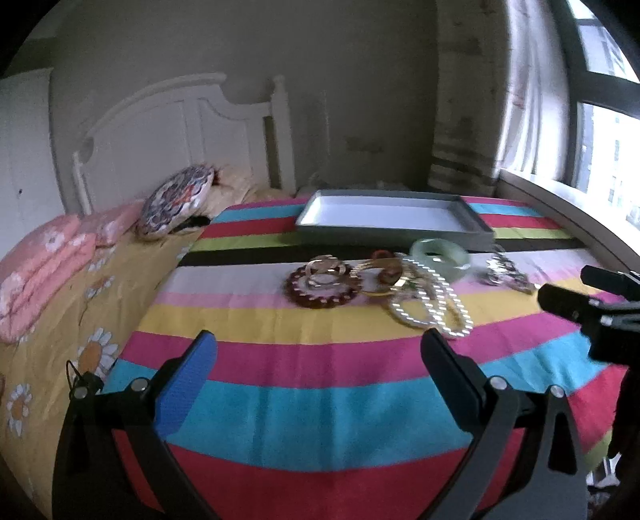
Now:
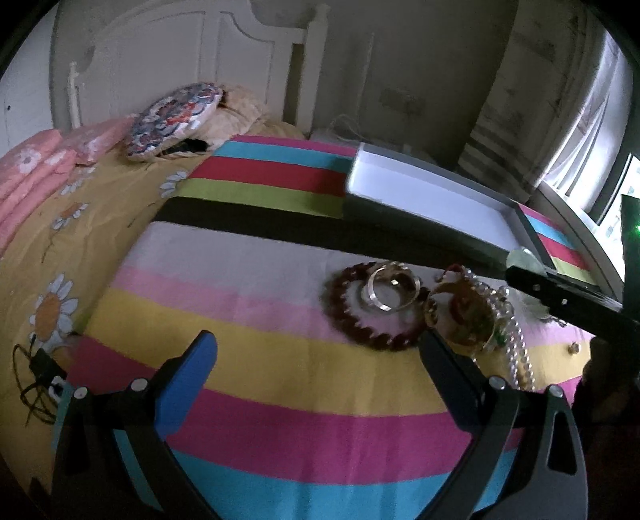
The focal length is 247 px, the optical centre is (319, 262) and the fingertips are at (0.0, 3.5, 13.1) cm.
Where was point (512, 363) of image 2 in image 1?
[435, 302]
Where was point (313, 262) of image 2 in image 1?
[278, 271]
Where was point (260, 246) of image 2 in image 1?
[244, 268]
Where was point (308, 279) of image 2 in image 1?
[274, 280]
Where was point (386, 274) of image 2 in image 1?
[324, 266]
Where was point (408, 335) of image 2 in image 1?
[337, 296]
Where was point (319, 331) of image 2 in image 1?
[280, 304]
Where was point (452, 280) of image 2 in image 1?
[377, 261]
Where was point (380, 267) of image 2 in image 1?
[315, 260]
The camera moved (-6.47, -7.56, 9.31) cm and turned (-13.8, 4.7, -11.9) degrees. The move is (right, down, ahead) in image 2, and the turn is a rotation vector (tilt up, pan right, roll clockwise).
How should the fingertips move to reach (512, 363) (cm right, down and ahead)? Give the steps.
Same point in image 1: (435, 302)
Lens distortion: too large to triangulate
Depth by eye ≈ 14.7 cm
Right of the camera ≈ 16.2 cm
Down from the camera ≈ 8.4 cm
From the fingertips = (right, down, depth) - fingertips = (16.2, 8.4, 14.7) - (0.0, 3.5, 13.1) = (16.2, 4.9, 1.6) cm
Between the fingers? no
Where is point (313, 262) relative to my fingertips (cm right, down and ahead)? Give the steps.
Same point in image 1: (278, 271)
Lens distortion: small
With the camera's turn undone = (278, 271) rotated by (13.8, -4.7, 11.9) degrees = (261, 199)
Disparity in y = 199 - 262 = -63 px
Pixels from centre = 199 - 262 = -63 px
Depth = (focal length · move down - pixels from centre · move ahead) / disparity = (247 · (-7.56) - (-63) · 9.31) / (-63) = (-1867.32 - (-586.53)) / (-63) = -1280.79 / (-63) = 20.3 cm
Right of the camera = (x - centre x) · depth / focal length = (313 - 319) · 20.3 / 247 = -0.5 cm
Down from the camera = (y - centre y) · depth / focal length = (262 - 262) · 20.3 / 247 = 0.0 cm
From the fingertips = (right, down, depth) - fingertips = (-0.5, 0.0, 20.3) - (0.0, 3.5, 13.1) = (-0.5, -3.5, 7.2) cm
Between the fingers? no
